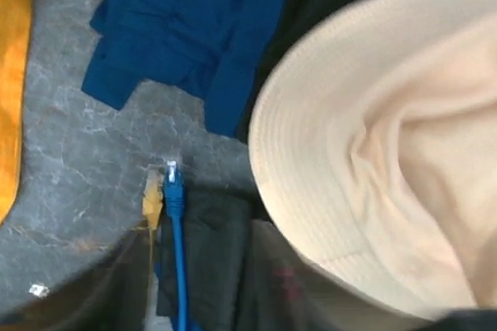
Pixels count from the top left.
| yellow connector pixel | 153,200 |
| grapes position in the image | Not in this picture. |
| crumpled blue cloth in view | YES. |
